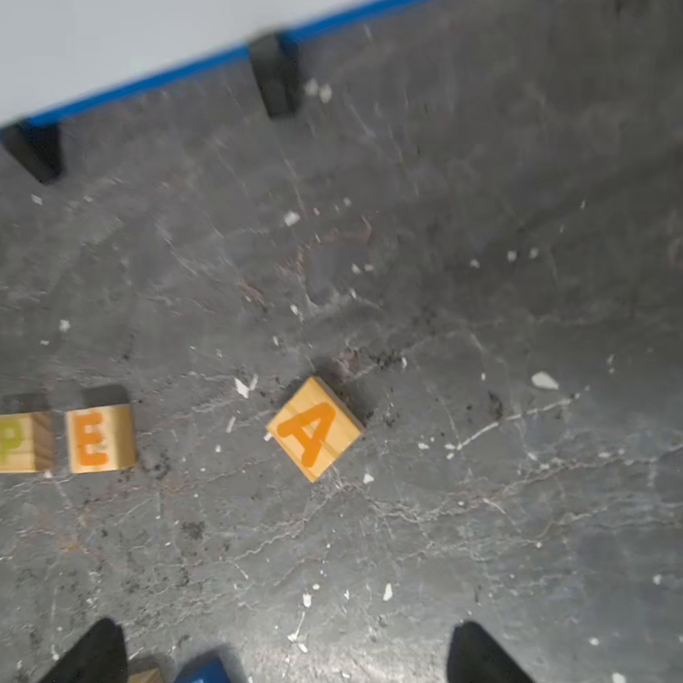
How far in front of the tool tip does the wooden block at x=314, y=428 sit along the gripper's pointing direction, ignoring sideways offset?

0.099 m

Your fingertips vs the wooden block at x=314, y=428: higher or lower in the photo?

lower

